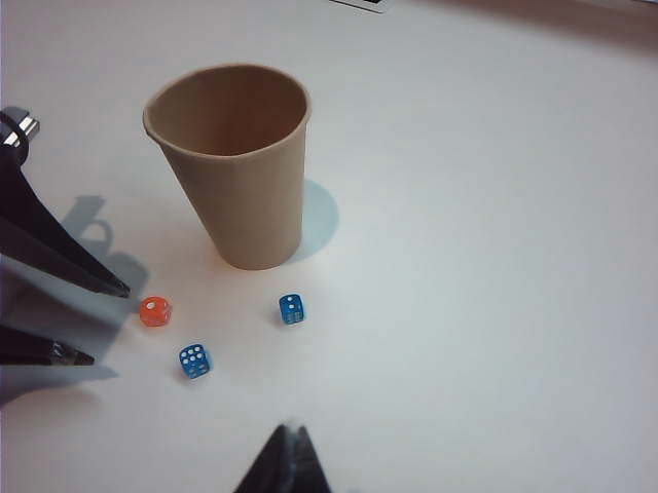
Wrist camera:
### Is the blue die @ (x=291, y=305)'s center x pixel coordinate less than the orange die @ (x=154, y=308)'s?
no

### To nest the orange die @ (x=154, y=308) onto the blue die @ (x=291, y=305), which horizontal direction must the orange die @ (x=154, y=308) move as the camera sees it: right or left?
right

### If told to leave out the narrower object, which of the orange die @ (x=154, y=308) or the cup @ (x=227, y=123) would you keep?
the cup

